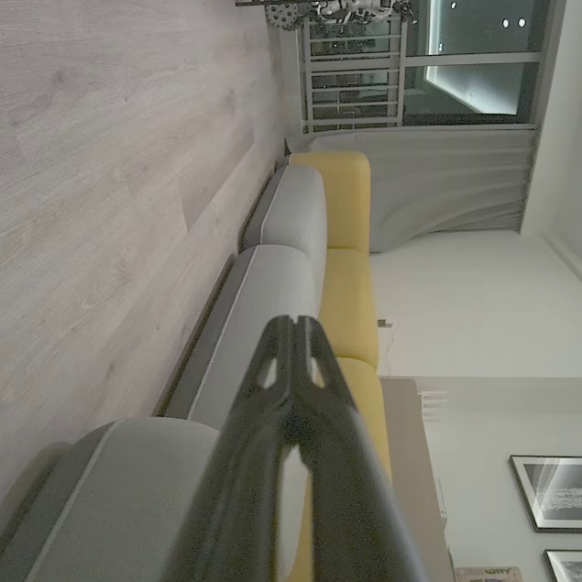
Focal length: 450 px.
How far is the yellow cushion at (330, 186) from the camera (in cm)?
305.1
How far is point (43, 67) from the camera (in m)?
0.732
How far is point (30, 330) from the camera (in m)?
0.700
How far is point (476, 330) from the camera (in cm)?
281.3
